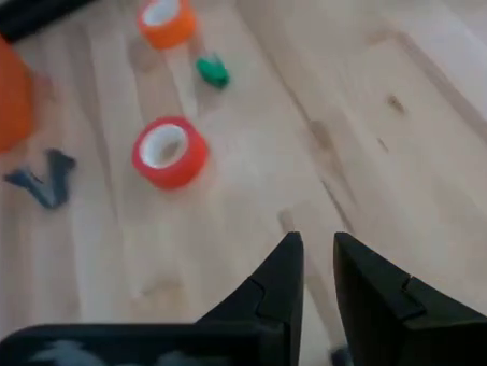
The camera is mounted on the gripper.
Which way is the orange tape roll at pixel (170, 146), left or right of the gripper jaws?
Pretty sure it's left.
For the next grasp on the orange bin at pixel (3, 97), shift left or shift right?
Left!
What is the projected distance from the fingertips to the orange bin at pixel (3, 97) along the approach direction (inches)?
10.6in.
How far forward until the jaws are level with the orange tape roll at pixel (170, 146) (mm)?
Close to 208mm.
